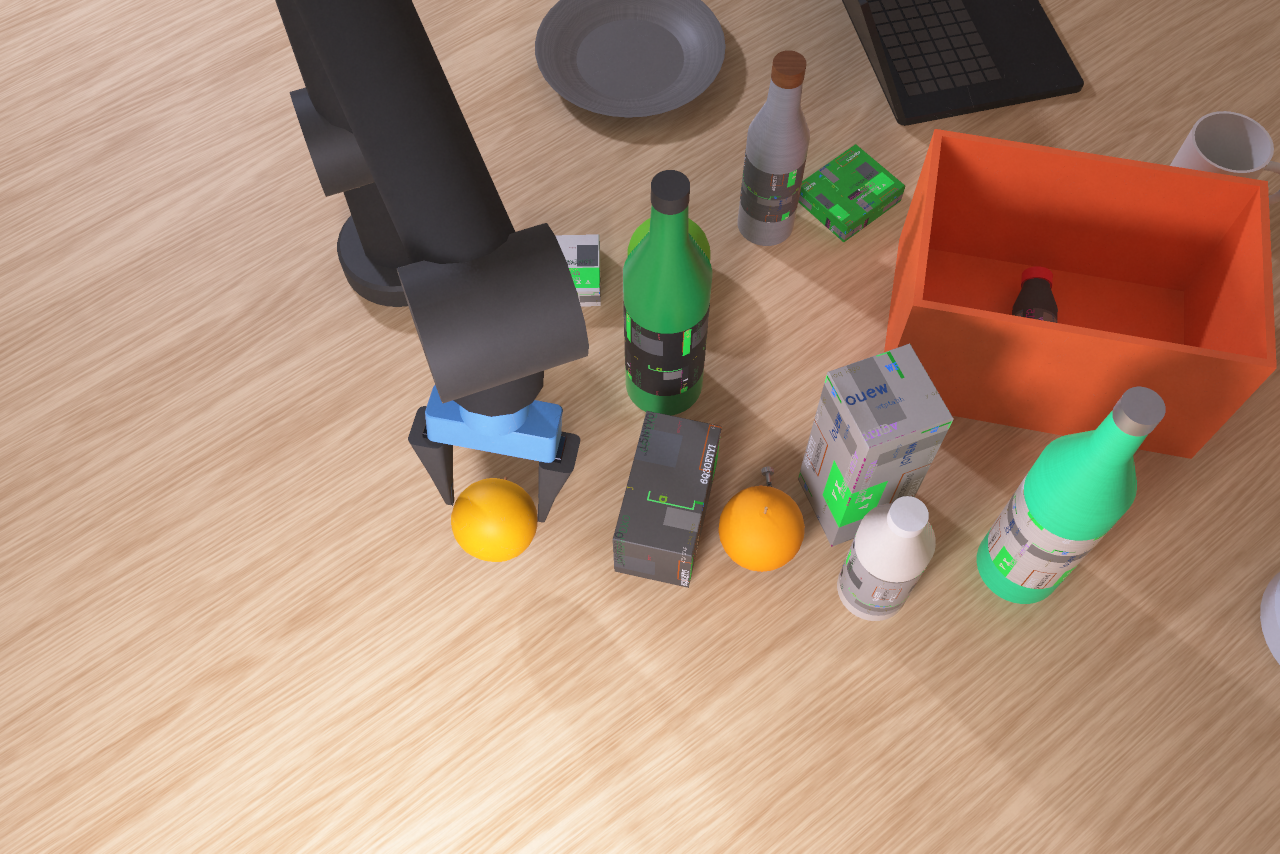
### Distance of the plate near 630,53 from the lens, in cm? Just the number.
135.9

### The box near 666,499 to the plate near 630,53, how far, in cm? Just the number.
60.3

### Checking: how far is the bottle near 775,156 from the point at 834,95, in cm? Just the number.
26.8

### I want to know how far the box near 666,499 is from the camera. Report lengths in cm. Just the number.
101.5

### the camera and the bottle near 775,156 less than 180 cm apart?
yep

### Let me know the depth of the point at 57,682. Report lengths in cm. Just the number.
102.1

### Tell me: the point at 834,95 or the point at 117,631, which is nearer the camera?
point at 117,631

